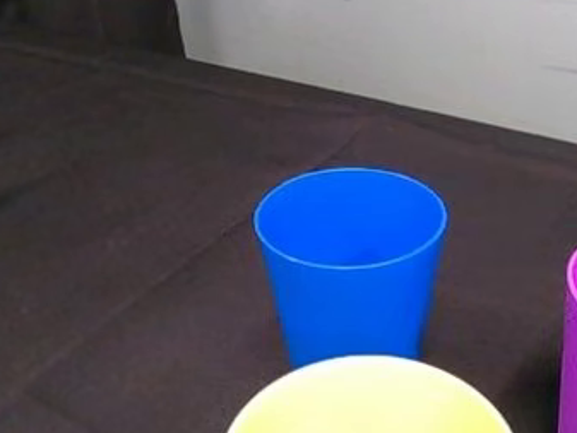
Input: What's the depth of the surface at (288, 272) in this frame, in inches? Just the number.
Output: 8.2
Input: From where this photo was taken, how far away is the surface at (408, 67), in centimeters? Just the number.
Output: 79.9
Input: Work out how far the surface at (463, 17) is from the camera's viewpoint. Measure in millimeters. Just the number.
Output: 728
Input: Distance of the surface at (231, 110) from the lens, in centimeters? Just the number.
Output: 51.9
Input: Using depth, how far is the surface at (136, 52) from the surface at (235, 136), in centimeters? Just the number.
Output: 22.7
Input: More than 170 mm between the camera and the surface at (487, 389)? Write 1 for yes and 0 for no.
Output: 1
